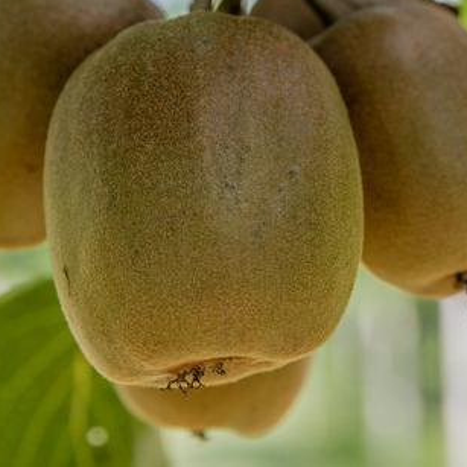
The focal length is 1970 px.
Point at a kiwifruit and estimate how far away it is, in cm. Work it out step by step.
Position in the image: (201, 201)
Edge pixels: (192, 378), (213, 15)
Span in pixels = √((213 - 192)² + (378 - 15)²) = 364 px
Real span ≈ 6.3 cm
Distance from the camera = focal length × real span / span in pixels = 1970 × 6.3 / 364 = 34.1 cm
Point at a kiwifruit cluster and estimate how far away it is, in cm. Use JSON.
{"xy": [221, 168], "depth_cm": 33.8}
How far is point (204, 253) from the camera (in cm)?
33.2
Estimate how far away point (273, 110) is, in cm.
34.8
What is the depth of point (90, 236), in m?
0.340
